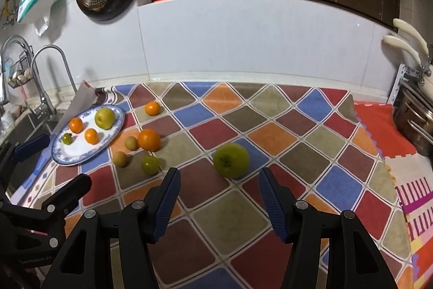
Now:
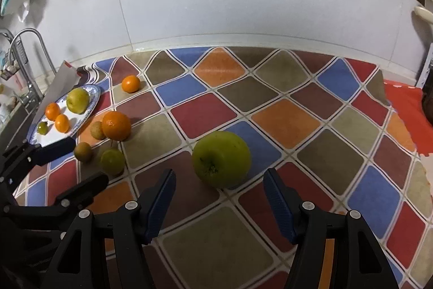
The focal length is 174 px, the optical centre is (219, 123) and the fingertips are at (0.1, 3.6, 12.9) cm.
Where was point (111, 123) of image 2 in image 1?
[147, 138]
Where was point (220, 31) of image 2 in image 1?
[223, 69]
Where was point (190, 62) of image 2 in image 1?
[200, 94]
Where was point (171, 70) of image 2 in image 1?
[184, 99]
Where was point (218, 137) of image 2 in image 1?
[229, 145]
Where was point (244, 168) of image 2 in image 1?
[245, 166]
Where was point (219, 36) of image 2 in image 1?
[222, 73]
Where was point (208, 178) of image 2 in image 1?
[223, 171]
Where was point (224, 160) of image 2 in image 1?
[234, 159]
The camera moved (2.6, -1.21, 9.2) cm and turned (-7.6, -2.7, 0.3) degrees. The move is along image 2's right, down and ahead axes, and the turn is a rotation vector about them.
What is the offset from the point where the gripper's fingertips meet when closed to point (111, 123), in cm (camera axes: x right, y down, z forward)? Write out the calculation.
Match in image 1: (147, 138)
Lens distortion: too large to triangulate
Depth by eye ≈ 18.1 cm
Right of the camera ≈ -13.0 cm
Down from the camera ≈ 0.0 cm
Offset = (right, down, depth) - fingertips = (-13.0, 0.0, 18.1) - (0.1, 3.6, 12.9) = (-13.1, -3.6, 5.2) cm
Would the fingertips close on that exact spot? no
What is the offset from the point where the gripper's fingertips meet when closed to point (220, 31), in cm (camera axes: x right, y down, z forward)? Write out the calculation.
Match in image 1: (223, 69)
Lens distortion: too large to triangulate
Depth by eye ≈ 28.4 cm
Right of the camera ≈ 0.1 cm
Down from the camera ≈ -16.8 cm
Offset = (right, down, depth) - fingertips = (0.1, -16.8, 28.4) - (0.1, 3.6, 12.9) = (0.0, -20.4, 15.5) cm
Would the fingertips close on that exact spot? no
